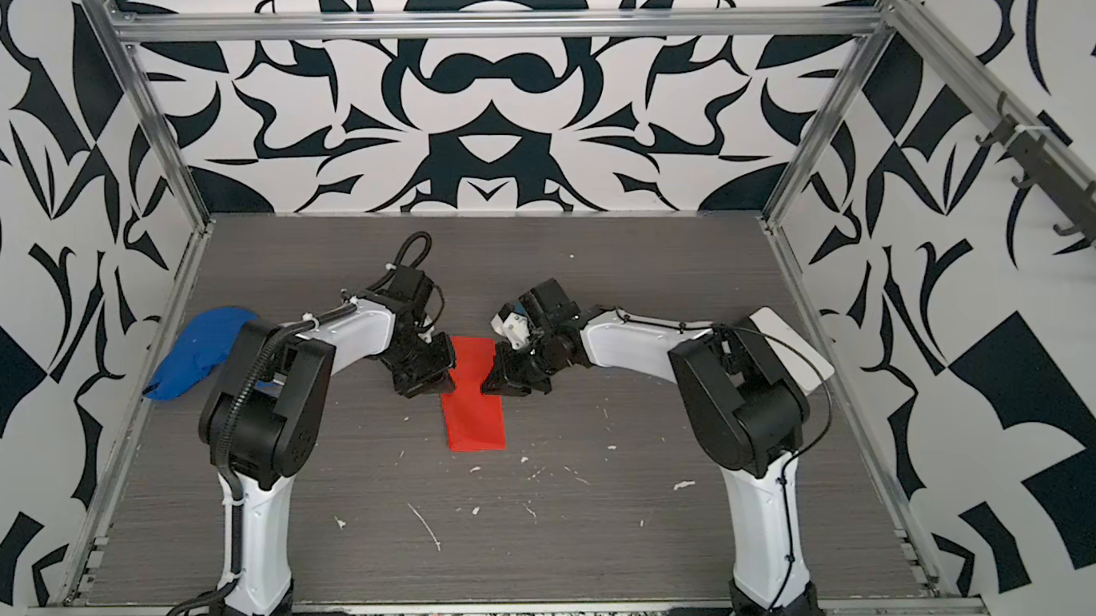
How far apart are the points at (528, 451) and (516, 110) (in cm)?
60.1
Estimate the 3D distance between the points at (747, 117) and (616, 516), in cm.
75.9
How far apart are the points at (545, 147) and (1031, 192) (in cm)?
70.5
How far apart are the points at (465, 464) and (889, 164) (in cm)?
82.6
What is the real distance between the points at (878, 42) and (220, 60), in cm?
107.4
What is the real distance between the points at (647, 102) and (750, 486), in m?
0.736
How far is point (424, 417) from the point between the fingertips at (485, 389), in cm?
11.1
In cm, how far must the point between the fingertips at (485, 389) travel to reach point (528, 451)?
12.3
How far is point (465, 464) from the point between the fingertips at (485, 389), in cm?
13.0
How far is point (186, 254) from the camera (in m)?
1.254
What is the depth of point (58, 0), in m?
0.900
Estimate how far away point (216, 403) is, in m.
0.548
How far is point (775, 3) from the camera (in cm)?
96.2
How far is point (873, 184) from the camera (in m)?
1.001
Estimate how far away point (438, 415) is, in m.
0.957
